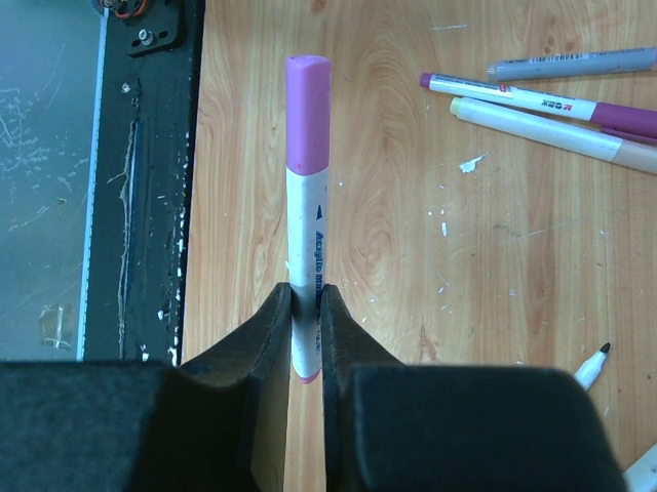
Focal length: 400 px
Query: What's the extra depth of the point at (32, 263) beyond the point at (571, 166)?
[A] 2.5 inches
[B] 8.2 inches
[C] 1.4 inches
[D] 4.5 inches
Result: B
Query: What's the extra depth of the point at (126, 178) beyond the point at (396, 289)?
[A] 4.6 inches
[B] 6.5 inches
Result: A
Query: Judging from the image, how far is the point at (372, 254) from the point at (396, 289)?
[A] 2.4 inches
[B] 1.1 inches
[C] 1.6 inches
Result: B
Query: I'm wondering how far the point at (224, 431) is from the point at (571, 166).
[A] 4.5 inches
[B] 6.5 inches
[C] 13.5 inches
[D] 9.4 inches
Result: D
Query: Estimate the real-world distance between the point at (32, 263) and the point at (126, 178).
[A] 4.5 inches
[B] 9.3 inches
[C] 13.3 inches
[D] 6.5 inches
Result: D
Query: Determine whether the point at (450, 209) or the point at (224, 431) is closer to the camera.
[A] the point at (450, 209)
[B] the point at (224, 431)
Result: B
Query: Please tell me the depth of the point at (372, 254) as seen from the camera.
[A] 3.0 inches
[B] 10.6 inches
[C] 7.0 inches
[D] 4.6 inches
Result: B
